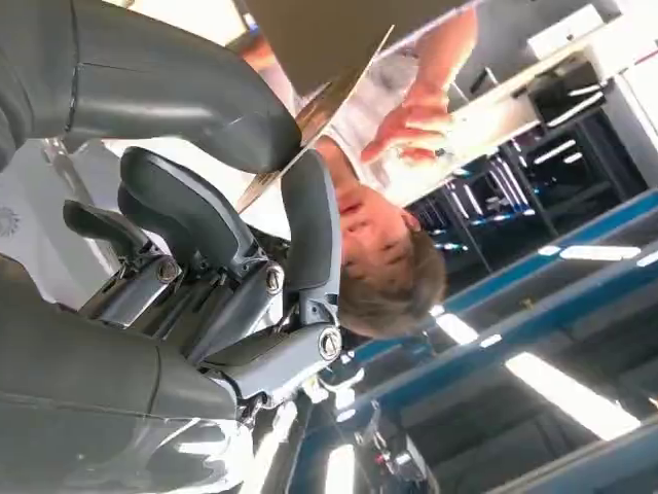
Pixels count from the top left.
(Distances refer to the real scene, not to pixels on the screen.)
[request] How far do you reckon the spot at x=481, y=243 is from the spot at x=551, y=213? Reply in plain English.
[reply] Roughly 93 cm in a straight line.
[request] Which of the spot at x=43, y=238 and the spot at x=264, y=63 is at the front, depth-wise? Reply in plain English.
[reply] That would be the spot at x=264, y=63.
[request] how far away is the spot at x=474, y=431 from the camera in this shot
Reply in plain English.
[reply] It's roughly 339 cm from the lens.
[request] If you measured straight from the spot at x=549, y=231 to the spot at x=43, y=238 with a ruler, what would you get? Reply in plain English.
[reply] 590 cm or so.
